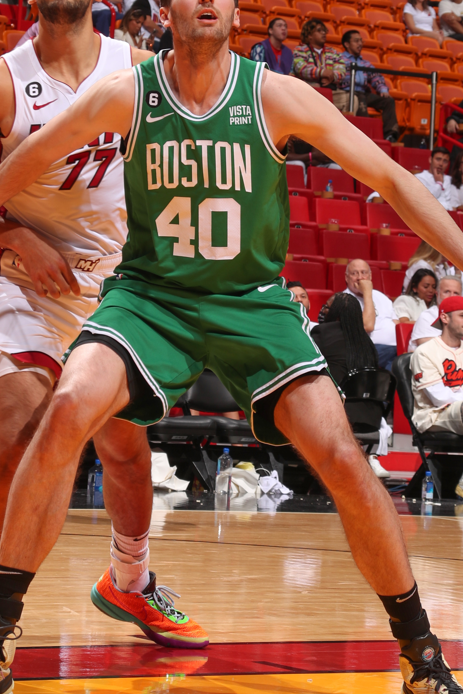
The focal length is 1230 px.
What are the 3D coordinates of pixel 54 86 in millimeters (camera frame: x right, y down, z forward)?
(-500, -736, 3431)

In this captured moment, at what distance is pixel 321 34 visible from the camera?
13.3 meters

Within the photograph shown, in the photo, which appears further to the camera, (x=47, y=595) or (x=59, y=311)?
(x=47, y=595)

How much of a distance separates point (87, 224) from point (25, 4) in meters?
11.3

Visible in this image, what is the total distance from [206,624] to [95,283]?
3.83ft

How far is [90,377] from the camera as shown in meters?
2.77

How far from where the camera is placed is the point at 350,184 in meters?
13.3

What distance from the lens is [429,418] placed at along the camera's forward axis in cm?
921

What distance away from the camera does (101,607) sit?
3.65m

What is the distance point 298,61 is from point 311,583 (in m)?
9.45

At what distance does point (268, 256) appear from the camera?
3084mm

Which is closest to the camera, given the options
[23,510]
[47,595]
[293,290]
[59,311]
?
[23,510]

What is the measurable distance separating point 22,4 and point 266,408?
1221cm

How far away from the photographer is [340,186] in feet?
43.3

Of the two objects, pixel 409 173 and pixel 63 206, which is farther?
pixel 63 206

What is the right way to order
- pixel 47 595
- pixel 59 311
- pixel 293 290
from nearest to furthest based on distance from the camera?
pixel 59 311 → pixel 47 595 → pixel 293 290

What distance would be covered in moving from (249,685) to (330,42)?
13342 millimetres

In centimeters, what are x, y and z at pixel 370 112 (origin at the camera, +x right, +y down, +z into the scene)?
(165, -280, 1456)

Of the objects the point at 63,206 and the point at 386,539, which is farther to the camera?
the point at 63,206

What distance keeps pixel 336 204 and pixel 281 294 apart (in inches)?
384

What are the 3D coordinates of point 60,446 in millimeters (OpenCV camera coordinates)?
(-380, 221, 2736)

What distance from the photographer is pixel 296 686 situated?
3148 mm

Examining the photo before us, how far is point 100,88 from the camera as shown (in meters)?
2.99
